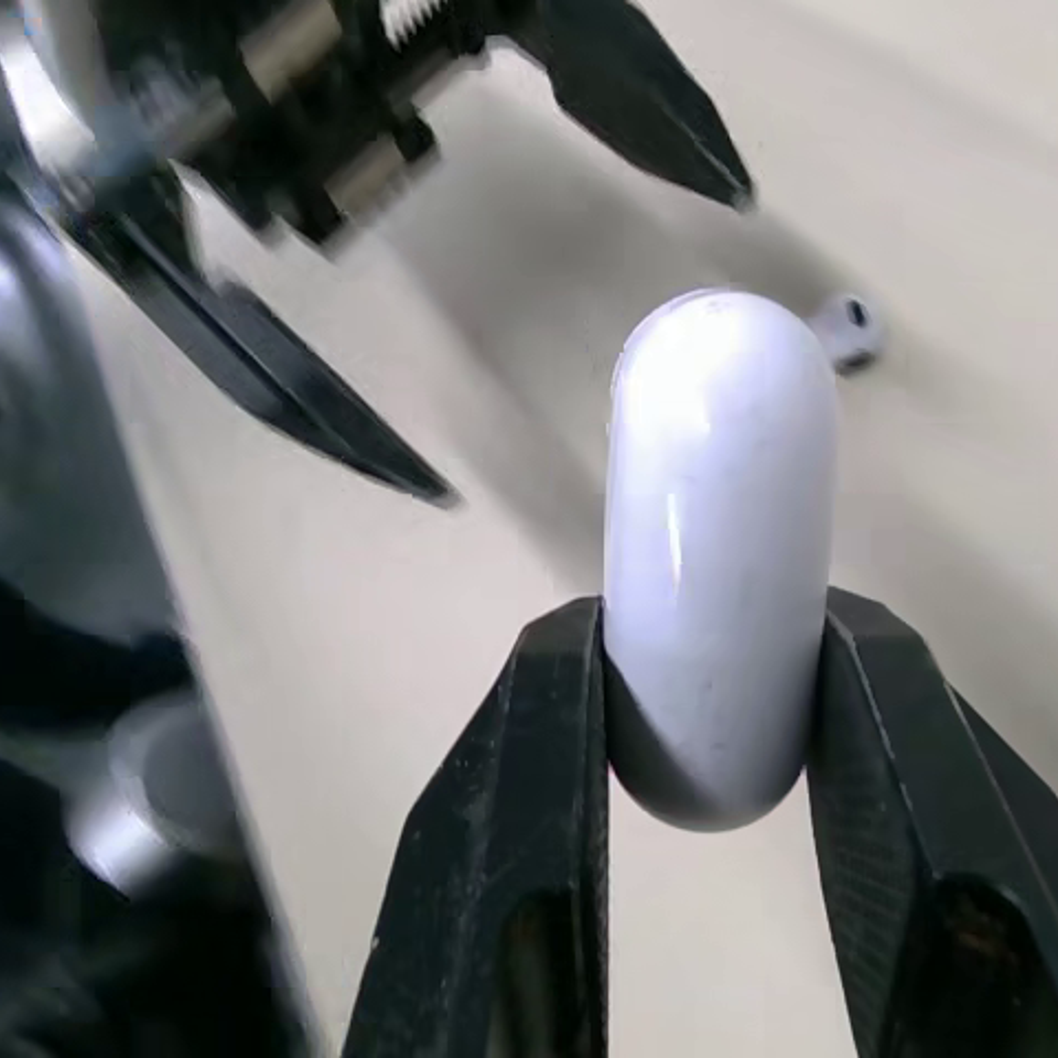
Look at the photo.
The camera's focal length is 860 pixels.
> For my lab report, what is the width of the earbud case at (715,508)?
2.0 cm.
